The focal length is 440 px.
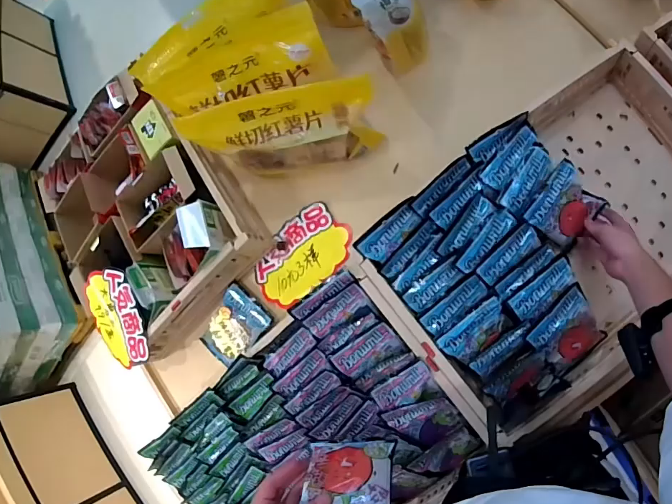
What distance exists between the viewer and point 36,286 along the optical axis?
151.1 centimetres

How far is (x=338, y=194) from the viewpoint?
0.821 m

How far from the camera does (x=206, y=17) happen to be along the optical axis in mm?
696

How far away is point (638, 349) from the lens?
434 millimetres

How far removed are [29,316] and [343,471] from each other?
1.537 metres

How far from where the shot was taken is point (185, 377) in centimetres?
88.9

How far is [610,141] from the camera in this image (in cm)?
64.4

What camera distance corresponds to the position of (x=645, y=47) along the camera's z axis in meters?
0.558

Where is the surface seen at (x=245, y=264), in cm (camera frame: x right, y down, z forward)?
(-17.1, 2.1, 82.6)

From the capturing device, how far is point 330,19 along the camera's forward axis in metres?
0.812

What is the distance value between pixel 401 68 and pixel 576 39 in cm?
34.7

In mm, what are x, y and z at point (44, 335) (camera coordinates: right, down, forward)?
(-1197, 277, 1471)

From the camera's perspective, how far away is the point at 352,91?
2.038ft

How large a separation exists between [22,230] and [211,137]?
144.5 cm

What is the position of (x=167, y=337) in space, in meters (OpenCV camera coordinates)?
(-0.363, 0.168, 0.873)
